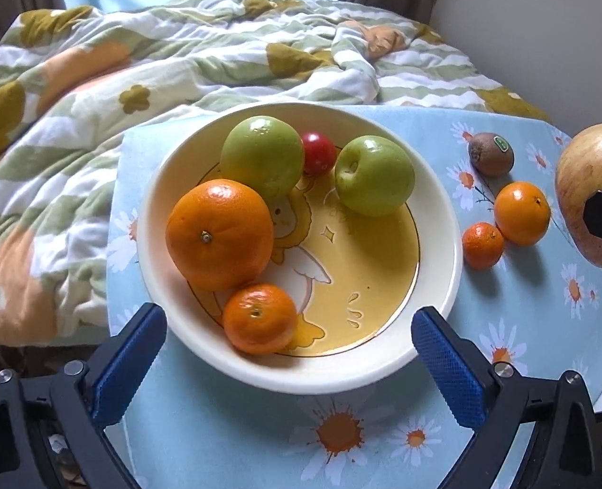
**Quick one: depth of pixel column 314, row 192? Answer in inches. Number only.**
8.2

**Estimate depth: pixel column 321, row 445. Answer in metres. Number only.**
0.140

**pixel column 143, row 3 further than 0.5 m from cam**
yes

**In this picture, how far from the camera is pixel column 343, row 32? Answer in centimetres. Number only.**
61.8

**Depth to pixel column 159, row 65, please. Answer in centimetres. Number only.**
47.8

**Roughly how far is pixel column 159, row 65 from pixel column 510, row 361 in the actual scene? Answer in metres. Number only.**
0.724

